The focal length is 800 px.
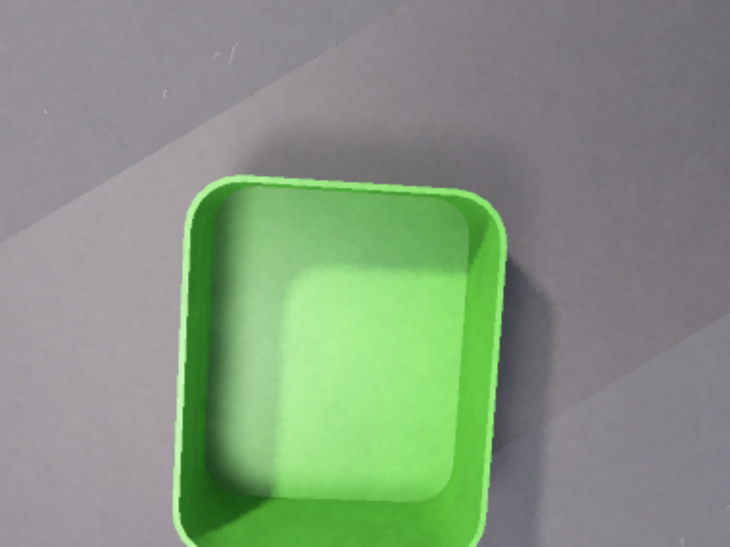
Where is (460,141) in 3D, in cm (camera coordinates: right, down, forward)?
(4.8, -6.7, 40.4)

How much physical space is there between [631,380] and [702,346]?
0.042 meters

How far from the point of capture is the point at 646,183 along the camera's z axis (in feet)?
1.347

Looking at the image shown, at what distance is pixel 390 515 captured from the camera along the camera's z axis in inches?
15.54

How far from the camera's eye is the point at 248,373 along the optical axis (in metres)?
0.405

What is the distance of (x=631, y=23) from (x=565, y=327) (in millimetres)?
157

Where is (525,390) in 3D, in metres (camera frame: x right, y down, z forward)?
(0.083, 0.061, 0.416)

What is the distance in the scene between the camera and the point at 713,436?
424 millimetres

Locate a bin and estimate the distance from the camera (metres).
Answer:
(337, 373), 0.407 metres

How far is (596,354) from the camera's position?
416mm

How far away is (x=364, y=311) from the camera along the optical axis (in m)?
0.405

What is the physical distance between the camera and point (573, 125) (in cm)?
40.6

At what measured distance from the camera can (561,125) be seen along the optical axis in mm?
406

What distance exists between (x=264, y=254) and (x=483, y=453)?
0.474 ft

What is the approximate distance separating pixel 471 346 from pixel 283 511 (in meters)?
0.122
